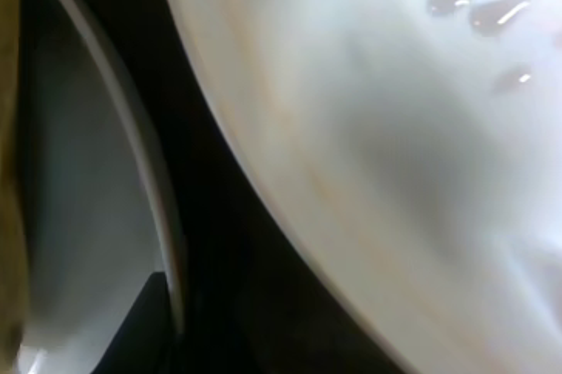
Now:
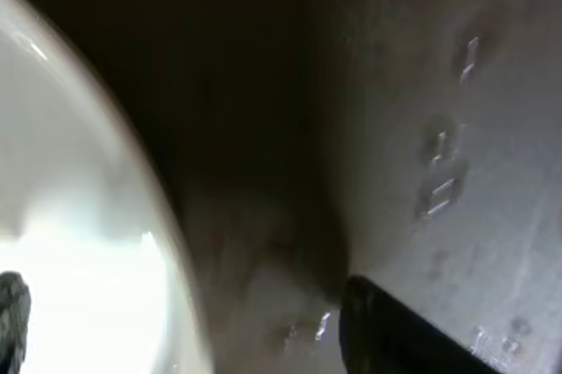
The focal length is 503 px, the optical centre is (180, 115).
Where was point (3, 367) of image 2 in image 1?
on the gripper
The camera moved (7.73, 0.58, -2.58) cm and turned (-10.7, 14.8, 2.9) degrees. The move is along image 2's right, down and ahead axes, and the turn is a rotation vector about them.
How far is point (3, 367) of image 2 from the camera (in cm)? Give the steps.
Match in image 1: it moves with the camera, so can't triangulate
Depth by eye ~ 8.5 cm
